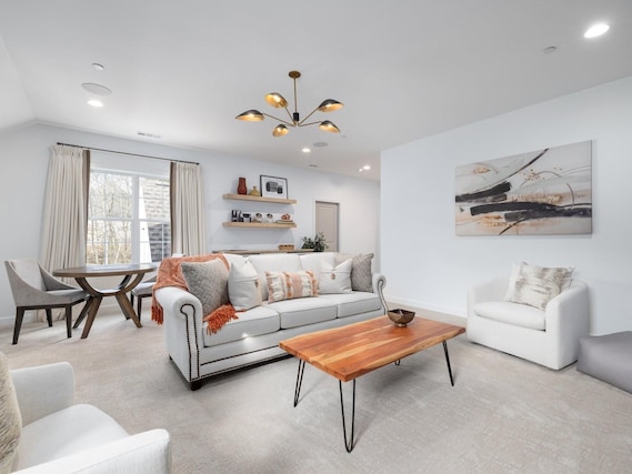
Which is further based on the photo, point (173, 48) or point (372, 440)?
point (173, 48)

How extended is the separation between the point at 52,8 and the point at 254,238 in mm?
4376

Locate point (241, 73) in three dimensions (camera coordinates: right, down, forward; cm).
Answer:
(-70, -155, 292)

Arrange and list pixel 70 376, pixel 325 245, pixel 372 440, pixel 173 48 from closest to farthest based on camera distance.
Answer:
pixel 70 376, pixel 372 440, pixel 173 48, pixel 325 245

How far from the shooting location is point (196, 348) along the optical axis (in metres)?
2.28

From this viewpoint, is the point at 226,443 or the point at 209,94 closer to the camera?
the point at 226,443

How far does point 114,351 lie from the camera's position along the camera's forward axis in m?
3.04

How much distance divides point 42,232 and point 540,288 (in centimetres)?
604

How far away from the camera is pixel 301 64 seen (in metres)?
2.76

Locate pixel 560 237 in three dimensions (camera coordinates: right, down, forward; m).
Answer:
(2.70, 0.00, 3.32)

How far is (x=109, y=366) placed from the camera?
8.82 feet

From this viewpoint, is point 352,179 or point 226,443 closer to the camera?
point 226,443

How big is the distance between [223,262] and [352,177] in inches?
207

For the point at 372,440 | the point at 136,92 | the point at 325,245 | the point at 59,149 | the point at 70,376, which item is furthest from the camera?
the point at 325,245

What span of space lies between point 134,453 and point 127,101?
3.86 meters

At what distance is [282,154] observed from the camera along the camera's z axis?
18.7 feet

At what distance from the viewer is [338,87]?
3155mm

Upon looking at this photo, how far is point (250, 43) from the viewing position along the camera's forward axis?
247cm

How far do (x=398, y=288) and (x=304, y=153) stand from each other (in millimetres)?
2900

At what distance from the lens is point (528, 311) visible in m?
2.75

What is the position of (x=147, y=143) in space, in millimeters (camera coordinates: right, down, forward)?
(-2730, -1514, 5015)

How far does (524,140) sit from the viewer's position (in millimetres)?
3608

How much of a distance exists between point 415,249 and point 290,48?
3.41m
